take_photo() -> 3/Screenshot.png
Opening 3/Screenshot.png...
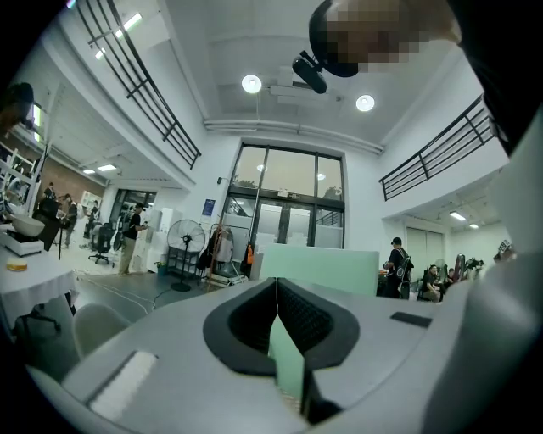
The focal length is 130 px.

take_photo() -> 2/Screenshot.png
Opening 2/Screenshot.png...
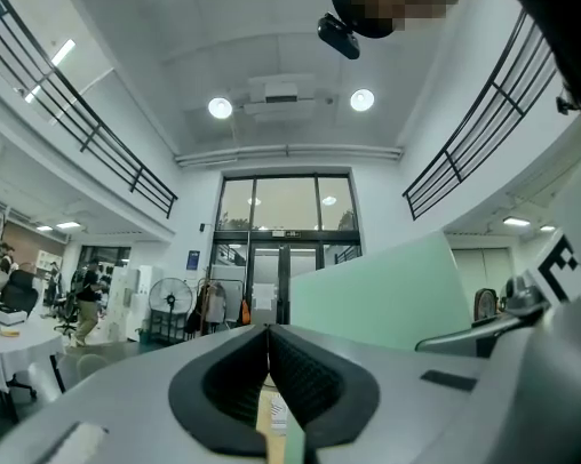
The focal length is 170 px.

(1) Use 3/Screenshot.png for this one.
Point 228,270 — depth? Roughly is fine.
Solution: 3.1 metres
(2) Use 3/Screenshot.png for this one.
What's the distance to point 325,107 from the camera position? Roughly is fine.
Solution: 3.1 metres
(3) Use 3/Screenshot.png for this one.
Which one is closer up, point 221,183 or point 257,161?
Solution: point 221,183
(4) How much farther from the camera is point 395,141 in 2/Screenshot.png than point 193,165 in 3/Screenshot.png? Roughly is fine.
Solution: 0.8 metres
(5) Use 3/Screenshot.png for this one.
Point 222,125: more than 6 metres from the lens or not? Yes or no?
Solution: no
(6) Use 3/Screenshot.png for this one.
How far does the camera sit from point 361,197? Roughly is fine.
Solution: 3.2 metres
